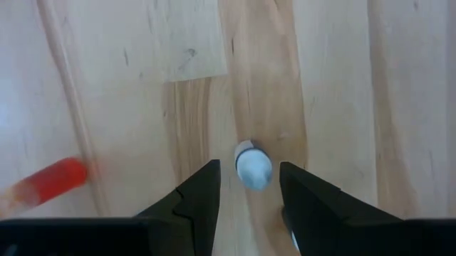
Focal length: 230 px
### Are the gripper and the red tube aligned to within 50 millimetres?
no

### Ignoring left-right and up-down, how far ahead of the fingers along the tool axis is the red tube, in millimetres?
approximately 10 millimetres

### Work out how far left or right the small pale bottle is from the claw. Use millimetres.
1 millimetre right

